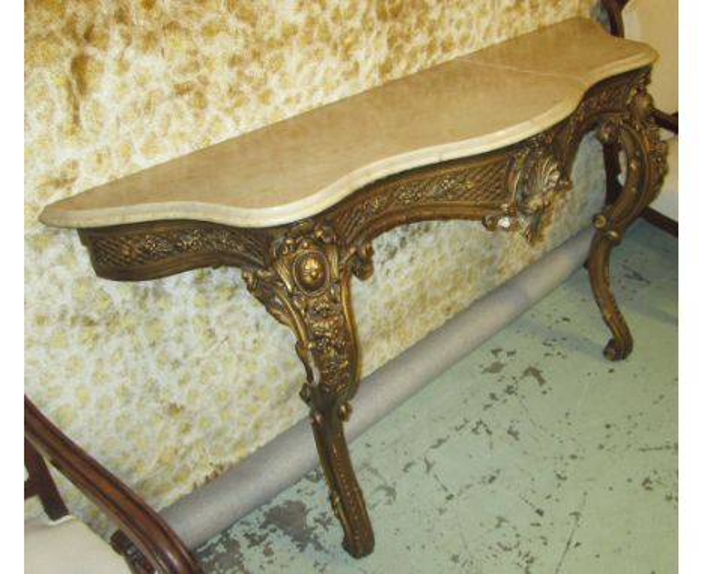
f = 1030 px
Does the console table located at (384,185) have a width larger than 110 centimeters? yes
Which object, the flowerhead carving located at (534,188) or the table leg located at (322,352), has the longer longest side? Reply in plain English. Comparing the real dimensions of the flowerhead carving located at (534,188) and the table leg located at (322,352), the bigger is the table leg.
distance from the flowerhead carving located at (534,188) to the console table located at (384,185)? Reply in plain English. In the real scene, the flowerhead carving located at (534,188) and the console table located at (384,185) are separated by 46 centimeters, point to point.
